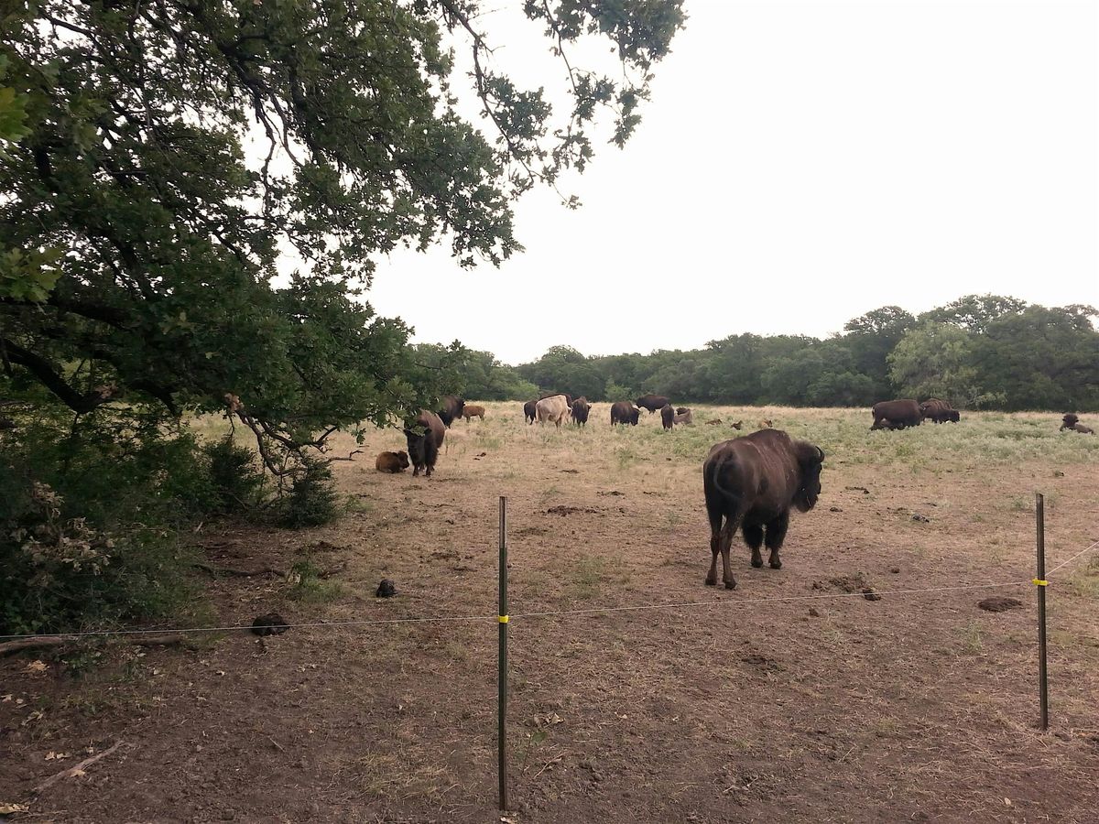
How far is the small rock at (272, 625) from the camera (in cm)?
547.3
